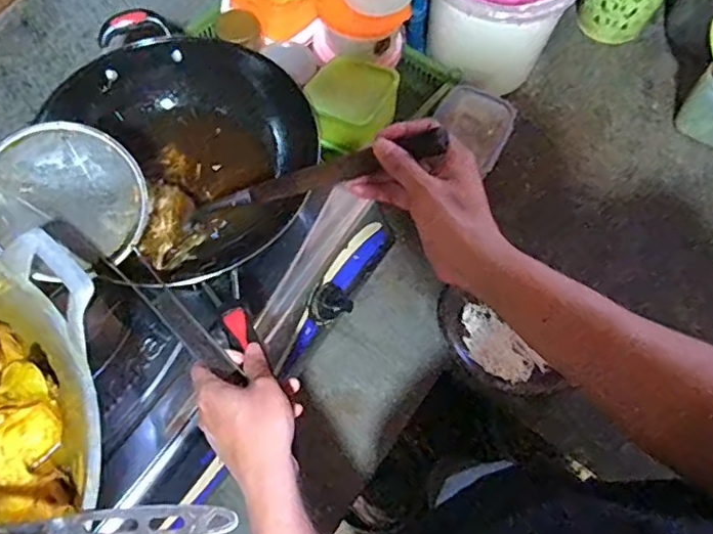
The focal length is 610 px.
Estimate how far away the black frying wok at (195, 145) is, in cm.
71.2
